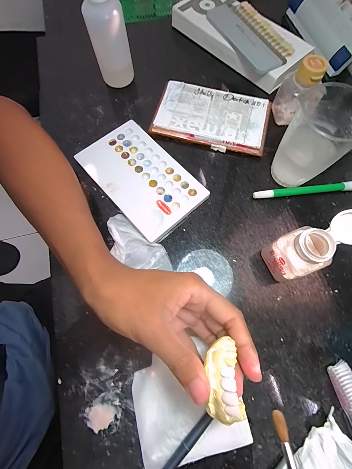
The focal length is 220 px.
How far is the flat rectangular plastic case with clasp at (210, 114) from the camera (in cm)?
29.5
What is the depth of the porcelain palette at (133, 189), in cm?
26.9
